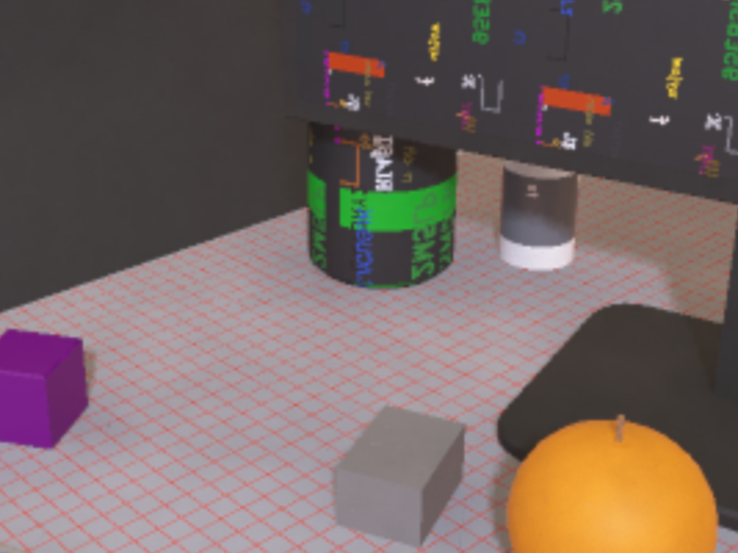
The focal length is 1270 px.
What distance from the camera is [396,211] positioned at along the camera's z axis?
0.727 m

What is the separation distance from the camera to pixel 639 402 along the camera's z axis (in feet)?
2.048

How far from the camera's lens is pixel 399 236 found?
734mm

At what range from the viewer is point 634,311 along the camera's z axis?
71.2 cm

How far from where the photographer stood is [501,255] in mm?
795
